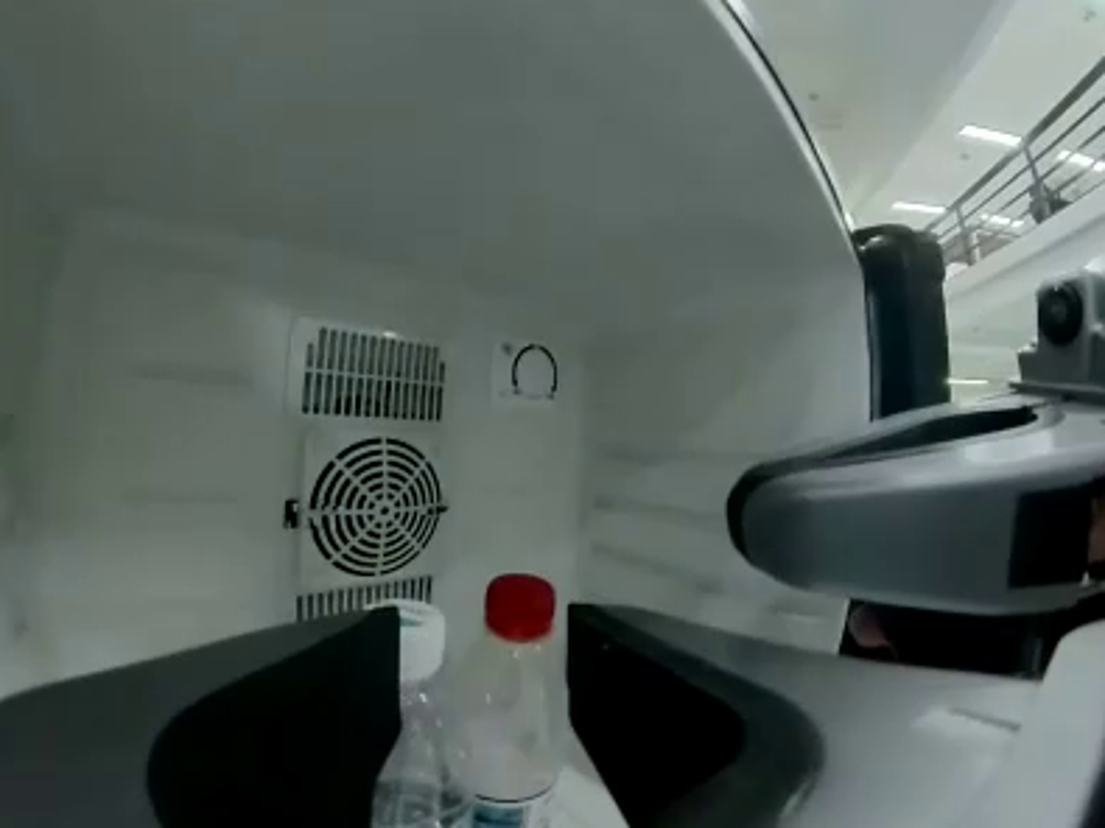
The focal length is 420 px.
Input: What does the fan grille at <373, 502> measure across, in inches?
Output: 3.1in
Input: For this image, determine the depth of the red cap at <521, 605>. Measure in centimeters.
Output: 17.6cm
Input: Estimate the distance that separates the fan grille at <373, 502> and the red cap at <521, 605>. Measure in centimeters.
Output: 10.2cm
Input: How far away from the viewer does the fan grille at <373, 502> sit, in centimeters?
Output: 23.0cm
